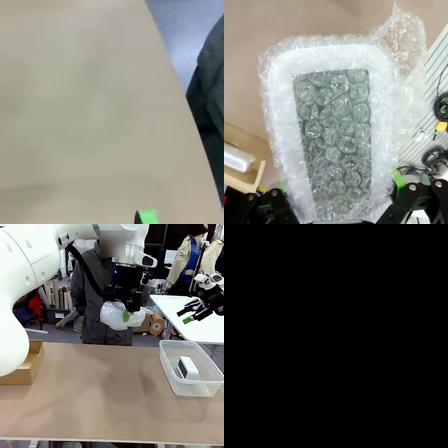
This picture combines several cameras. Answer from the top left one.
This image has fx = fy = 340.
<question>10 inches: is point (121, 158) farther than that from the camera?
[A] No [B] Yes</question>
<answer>[B] Yes</answer>
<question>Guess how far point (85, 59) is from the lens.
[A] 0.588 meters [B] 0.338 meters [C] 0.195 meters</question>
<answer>[A] 0.588 meters</answer>
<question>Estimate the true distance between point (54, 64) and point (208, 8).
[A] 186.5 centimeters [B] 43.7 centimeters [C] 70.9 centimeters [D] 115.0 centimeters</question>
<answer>[A] 186.5 centimeters</answer>
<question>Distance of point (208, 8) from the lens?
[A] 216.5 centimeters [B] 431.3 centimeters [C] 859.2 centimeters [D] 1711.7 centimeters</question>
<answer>[A] 216.5 centimeters</answer>
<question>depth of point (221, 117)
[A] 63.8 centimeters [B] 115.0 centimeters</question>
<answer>[A] 63.8 centimeters</answer>
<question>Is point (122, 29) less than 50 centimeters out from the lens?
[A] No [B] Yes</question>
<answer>[A] No</answer>
